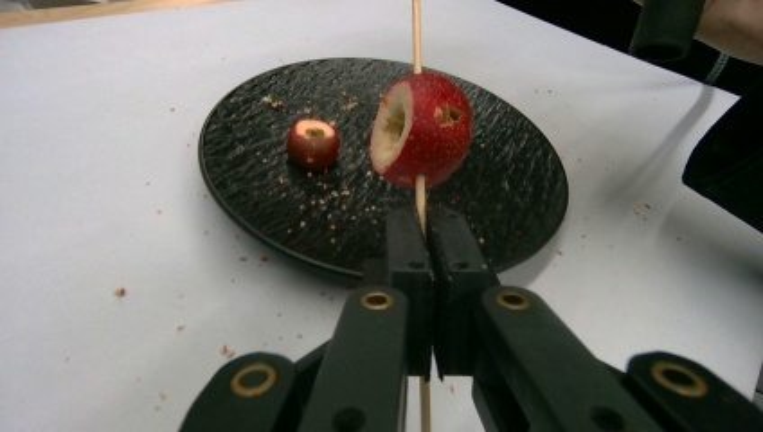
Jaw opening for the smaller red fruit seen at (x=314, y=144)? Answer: 28 millimeters
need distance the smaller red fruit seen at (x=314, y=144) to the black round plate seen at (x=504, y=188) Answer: 111 millimeters
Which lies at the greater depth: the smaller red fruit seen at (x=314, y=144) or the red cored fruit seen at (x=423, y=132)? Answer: The smaller red fruit
